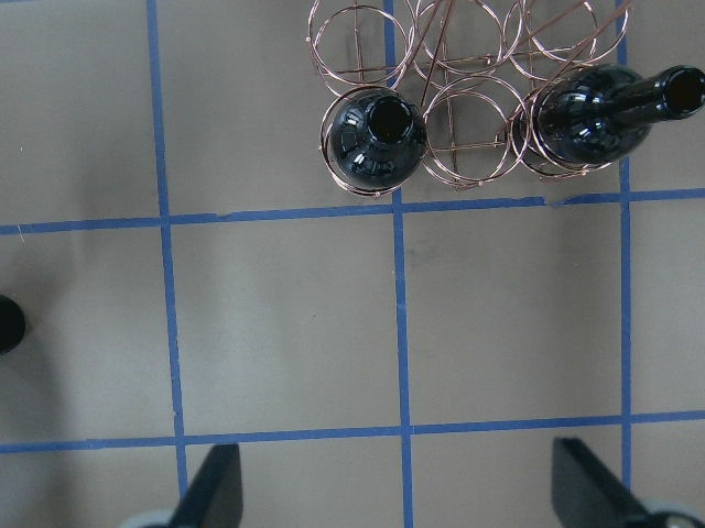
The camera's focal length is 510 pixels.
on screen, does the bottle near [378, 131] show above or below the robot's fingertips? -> above
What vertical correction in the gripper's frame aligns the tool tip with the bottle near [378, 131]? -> 12.0 cm up
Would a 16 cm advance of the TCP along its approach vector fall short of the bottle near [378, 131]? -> no
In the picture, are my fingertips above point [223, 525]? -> yes
